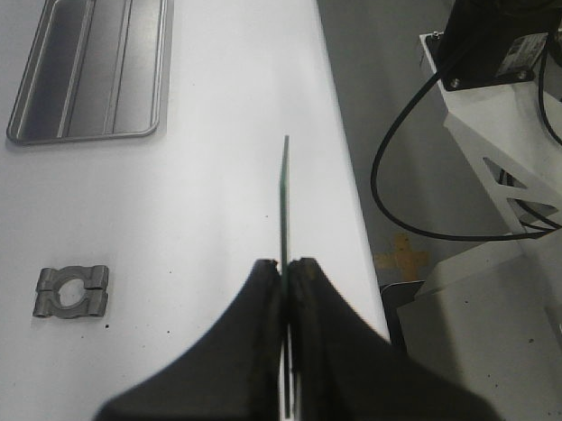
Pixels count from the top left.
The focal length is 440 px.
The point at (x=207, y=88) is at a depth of 46.7 centimetres.
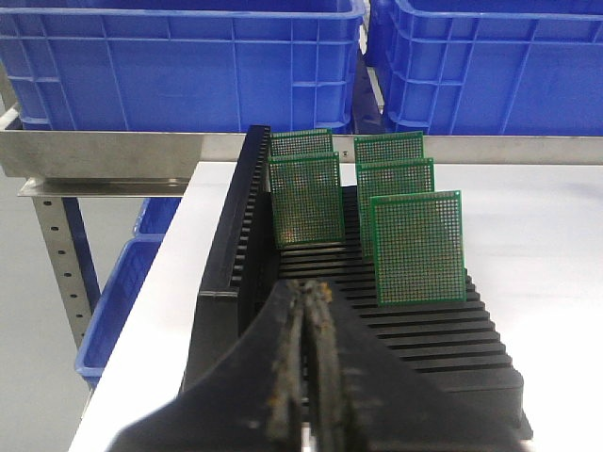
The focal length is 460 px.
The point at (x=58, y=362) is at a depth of 122.3 centimetres.
